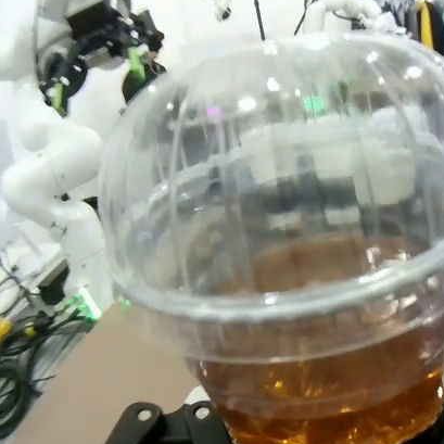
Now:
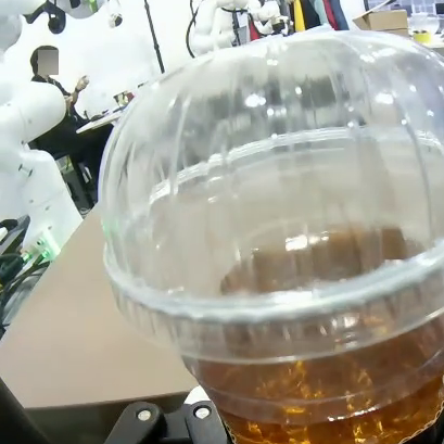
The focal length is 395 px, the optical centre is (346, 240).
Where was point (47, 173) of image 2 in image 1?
[82, 231]
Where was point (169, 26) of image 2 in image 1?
[280, 27]
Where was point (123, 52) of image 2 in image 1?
[229, 49]
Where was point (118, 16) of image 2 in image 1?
[226, 11]
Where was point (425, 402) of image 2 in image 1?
on the gripper
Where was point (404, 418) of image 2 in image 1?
moved
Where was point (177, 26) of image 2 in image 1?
[289, 28]
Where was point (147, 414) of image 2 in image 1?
on the gripper
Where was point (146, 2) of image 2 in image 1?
out of view
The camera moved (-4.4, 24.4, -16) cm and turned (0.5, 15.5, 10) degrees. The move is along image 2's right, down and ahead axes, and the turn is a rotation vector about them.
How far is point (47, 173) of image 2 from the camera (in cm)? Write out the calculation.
Match in image 1: (82, 231)
Lens distortion: too large to triangulate
Depth by eye ≈ 67.2 cm
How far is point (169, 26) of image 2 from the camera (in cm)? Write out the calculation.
Match in image 1: (280, 27)
Lens distortion: too large to triangulate
Depth by eye ≈ 220.9 cm
